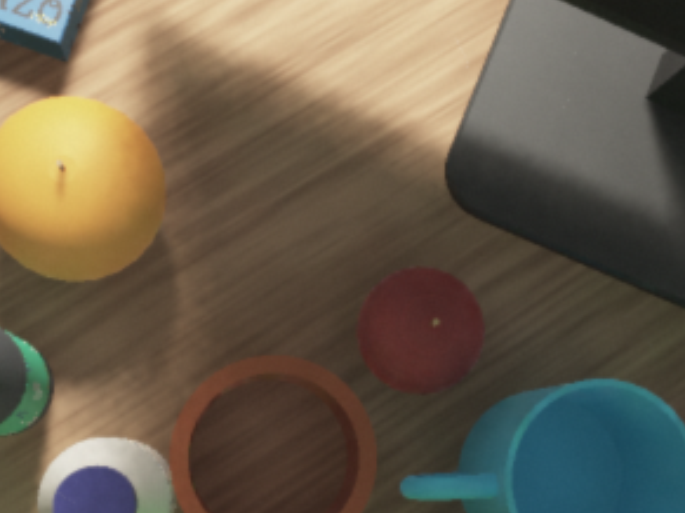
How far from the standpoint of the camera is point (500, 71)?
570 millimetres

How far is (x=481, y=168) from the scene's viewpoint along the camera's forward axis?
56.0 cm

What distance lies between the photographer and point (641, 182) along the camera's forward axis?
1.864 ft

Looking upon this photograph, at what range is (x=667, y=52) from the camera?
1.875ft

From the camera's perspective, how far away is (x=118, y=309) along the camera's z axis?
21.18 inches

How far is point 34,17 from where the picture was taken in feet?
1.743

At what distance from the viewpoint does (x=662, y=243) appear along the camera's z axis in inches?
22.20

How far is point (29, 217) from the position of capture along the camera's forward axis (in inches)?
18.59
